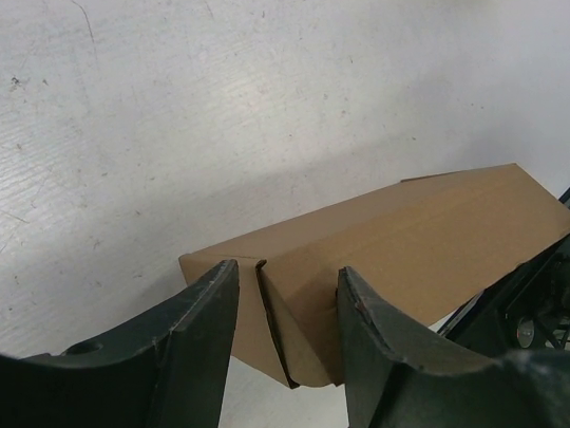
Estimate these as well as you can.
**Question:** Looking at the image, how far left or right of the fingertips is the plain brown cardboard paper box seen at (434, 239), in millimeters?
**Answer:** right: 64 mm

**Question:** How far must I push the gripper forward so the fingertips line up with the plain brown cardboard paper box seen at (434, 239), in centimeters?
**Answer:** around 3.2 cm

